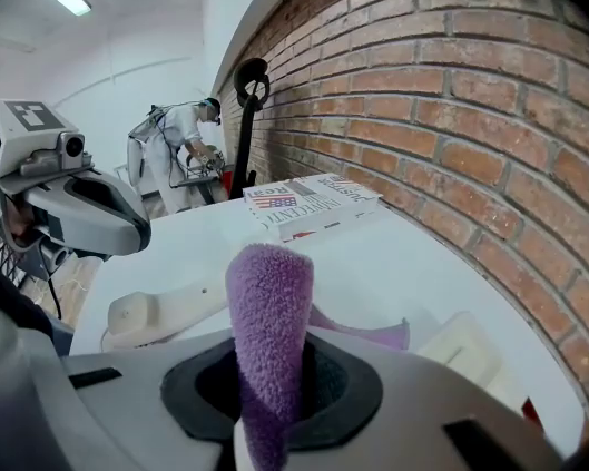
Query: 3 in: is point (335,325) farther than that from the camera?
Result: yes
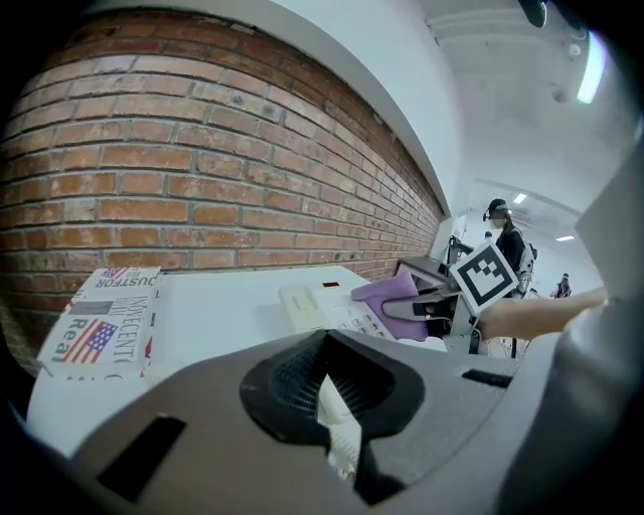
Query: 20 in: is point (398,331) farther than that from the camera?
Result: no
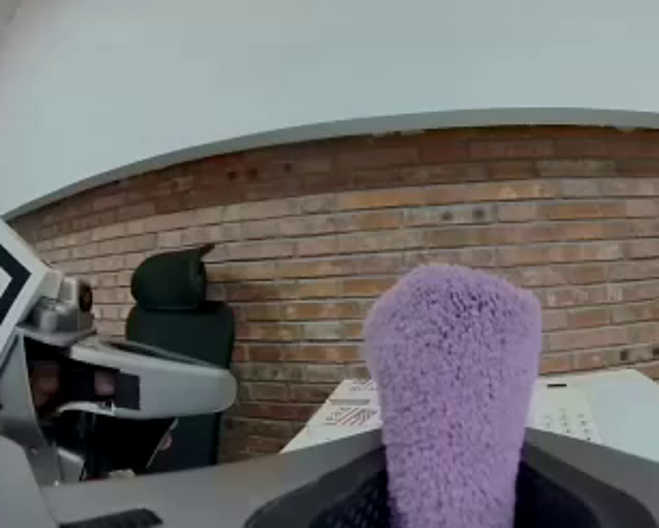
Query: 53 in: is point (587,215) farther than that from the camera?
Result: no
